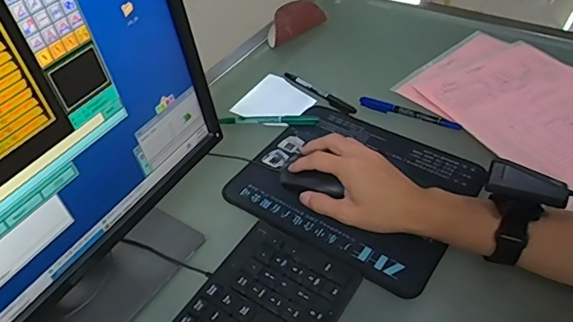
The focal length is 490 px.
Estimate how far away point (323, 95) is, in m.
0.691
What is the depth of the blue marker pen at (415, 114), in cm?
65.0
